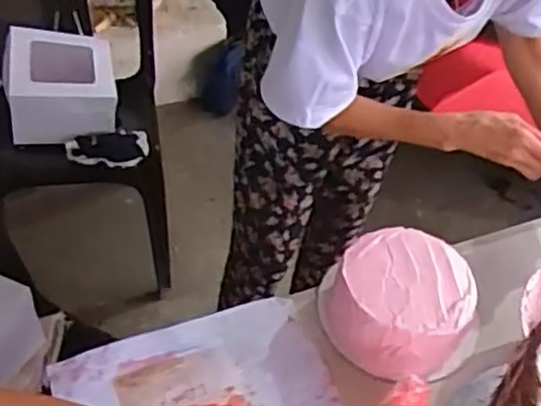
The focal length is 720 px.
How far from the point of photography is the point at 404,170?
7.270 ft

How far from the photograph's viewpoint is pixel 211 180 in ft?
7.363

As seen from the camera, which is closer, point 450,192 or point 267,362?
point 267,362

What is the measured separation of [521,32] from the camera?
3.505ft

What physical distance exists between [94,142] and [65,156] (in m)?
0.074

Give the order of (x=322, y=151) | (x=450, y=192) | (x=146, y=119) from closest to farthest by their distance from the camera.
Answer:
(x=322, y=151), (x=146, y=119), (x=450, y=192)

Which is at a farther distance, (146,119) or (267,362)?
(146,119)

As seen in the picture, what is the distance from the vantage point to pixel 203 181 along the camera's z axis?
2.241 meters

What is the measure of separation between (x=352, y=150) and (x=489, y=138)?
1.308ft

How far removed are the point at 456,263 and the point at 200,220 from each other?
1.351 metres

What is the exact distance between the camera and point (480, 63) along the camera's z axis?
1872mm

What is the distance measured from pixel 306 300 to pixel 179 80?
1694 mm

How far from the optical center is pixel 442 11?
0.877 m

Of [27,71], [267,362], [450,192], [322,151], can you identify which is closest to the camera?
[267,362]

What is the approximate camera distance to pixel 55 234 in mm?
2231

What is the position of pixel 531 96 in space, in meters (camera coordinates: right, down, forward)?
(0.410, -0.167, 1.142)

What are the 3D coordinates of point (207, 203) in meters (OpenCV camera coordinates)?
(-0.192, 0.002, 2.189)

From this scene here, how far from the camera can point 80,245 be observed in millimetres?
2217

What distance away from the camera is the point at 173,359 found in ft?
2.781

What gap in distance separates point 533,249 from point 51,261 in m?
1.626

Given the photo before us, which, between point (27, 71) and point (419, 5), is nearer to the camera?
point (419, 5)

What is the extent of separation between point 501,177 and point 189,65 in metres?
1.058

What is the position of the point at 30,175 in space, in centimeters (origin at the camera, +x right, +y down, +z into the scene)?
(-56.4, -6.4, 169.1)
